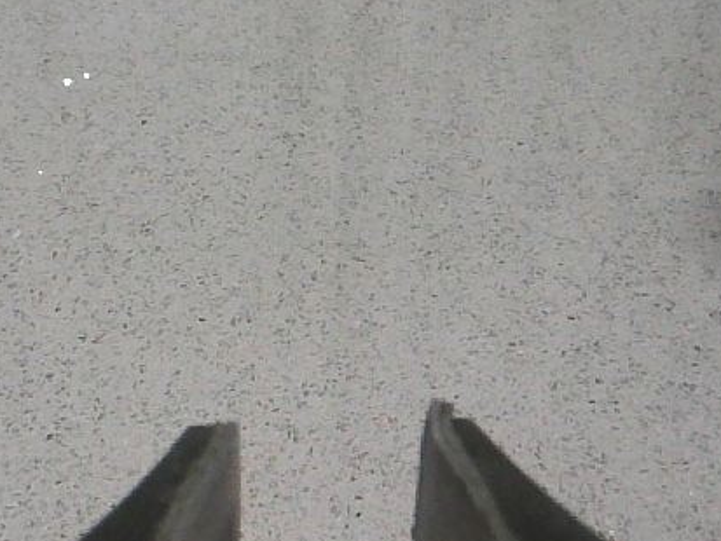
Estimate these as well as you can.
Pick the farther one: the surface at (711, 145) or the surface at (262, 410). The surface at (711, 145)
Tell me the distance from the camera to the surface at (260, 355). 36.7cm
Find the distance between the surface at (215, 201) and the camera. 42.9cm
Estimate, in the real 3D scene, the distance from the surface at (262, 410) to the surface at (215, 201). 12.6cm
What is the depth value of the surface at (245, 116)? 47.3cm
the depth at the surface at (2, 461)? 33.0cm
